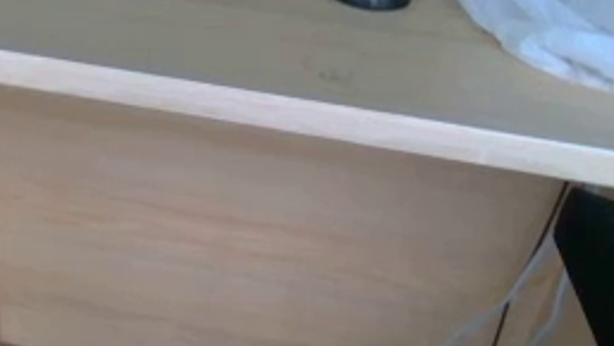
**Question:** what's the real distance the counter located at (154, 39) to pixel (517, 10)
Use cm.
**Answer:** 20.8cm

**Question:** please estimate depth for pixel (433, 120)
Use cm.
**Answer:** 37.2cm

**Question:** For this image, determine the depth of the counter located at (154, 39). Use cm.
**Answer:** 40.6cm

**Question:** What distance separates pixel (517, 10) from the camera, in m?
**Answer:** 0.468m

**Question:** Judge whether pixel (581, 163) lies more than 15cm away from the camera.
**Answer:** yes

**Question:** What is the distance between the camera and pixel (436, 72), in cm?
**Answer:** 42.1cm

